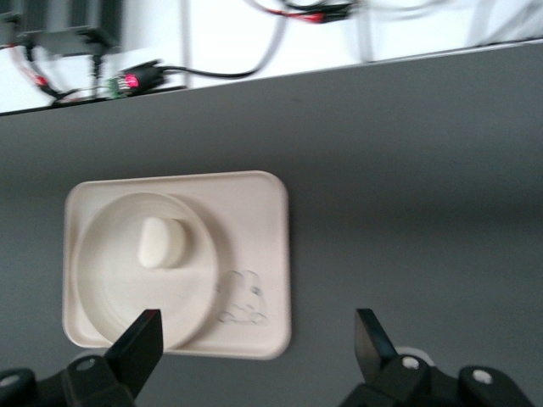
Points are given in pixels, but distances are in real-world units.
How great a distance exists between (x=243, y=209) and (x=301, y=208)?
72mm

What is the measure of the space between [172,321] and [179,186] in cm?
17.5

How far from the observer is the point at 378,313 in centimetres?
37.3

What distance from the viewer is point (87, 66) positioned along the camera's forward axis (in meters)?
0.490

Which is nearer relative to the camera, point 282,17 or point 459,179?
point 459,179

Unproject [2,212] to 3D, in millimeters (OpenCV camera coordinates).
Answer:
(-407, 11, 487)

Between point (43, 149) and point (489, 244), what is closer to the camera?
point (489, 244)

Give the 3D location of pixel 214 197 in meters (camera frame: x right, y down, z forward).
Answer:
(-0.076, -0.009, 0.421)

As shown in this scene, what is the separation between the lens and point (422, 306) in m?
0.364

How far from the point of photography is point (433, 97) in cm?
37.9

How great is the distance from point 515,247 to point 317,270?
0.214 meters

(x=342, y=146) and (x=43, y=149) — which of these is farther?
(x=43, y=149)

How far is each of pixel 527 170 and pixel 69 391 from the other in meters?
0.434

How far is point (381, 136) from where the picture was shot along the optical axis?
0.388m

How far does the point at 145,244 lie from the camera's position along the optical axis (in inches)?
16.93

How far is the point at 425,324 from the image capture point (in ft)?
1.187

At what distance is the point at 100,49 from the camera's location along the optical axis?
0.473 m

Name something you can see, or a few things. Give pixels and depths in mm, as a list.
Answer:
- plate [110,288]: 439 mm
- tray [267,247]: 401 mm
- bun [161,242]: 427 mm
